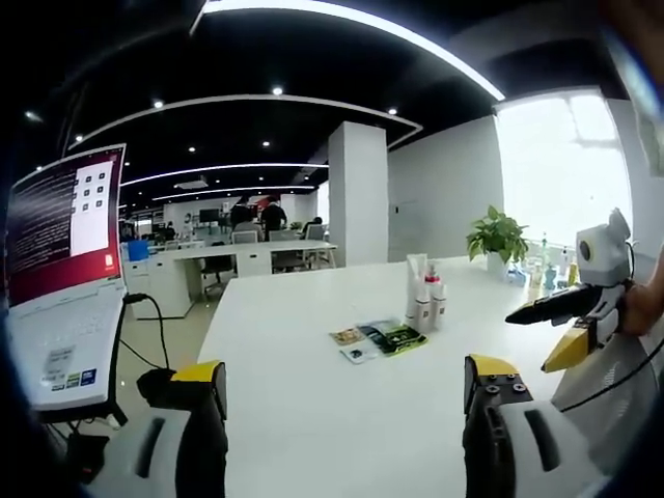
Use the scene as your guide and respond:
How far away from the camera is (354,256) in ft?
9.988

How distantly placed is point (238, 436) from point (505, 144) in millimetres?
3155

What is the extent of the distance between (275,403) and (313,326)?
0.896 feet

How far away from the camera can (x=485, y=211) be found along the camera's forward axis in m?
2.258

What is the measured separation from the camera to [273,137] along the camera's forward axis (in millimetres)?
3378

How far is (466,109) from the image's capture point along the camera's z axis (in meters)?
2.144

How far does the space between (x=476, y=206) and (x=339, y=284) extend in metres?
2.398

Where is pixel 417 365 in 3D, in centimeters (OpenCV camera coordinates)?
(14.2, 19.3, 36.1)

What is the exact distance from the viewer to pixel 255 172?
4.922 m

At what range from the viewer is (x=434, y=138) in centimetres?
281.9

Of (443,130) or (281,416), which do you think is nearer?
(281,416)

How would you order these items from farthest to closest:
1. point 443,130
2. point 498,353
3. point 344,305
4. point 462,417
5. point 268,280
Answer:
1. point 443,130
2. point 268,280
3. point 344,305
4. point 498,353
5. point 462,417

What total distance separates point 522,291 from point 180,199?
21.134ft

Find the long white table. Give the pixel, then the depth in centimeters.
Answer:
[301,415], 25.2 centimeters

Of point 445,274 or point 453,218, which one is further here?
point 453,218

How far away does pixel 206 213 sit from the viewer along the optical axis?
4269 mm

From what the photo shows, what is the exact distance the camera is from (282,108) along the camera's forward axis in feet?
8.190

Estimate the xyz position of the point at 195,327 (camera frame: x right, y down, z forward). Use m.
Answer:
(-1.492, 0.662, 1.807)
